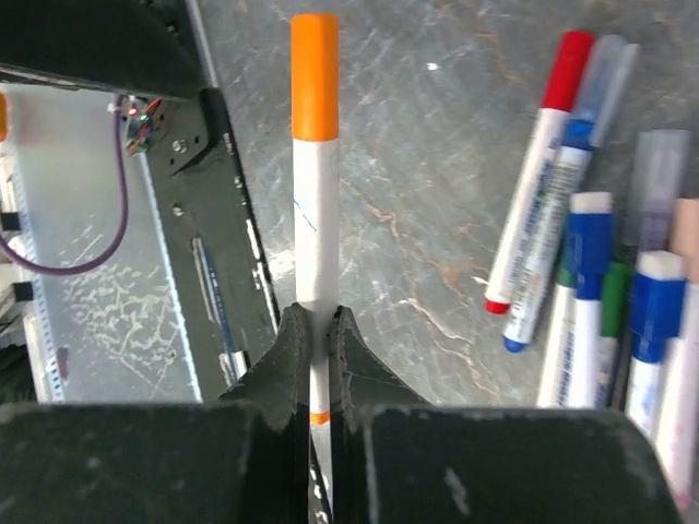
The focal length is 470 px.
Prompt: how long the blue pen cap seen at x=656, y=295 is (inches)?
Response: 1.6 in

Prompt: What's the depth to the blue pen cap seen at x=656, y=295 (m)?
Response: 0.165 m

